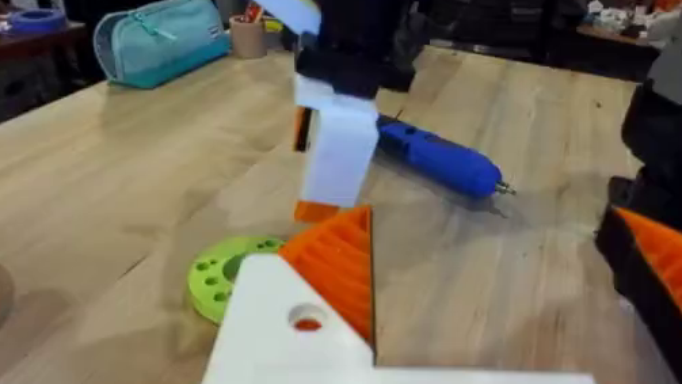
(1) When you look at this picture and think about how far things are from the camera, which would you say is nearer, the teal pouch near 159,35 or the surface at 84,170? Tell me briefly.
Solution: The surface at 84,170 is nearer.
(2) In the actual world, the surface at 667,215 is how far from the teal pouch near 159,35 in centimeters? Tell me briefly.
Solution: That's roughly 68.0 cm.
(3) how far the surface at 494,78 from the surface at 225,341
In centimeters, please. Tell me briefly.
Solution: Close to 82.2 cm.
(4) From this vantage point, how far off is the surface at 225,341 in centimeters? Tell me briefly.
Solution: Maybe 10.6 cm.
(5) Can you tell how far the surface at 387,205 is from the camera in centimeters? Tell me briefly.
Solution: Roughly 51.3 cm.
(6) In this picture, how far from the camera is the surface at 643,109 in centimeters? Tell me briefly.
Solution: Looks like 36.4 cm.
(7) If I'm looking through this camera, how far away is the surface at 87,187 in centimeters? Tell me briefly.
Solution: Roughly 52.3 cm from the viewpoint.
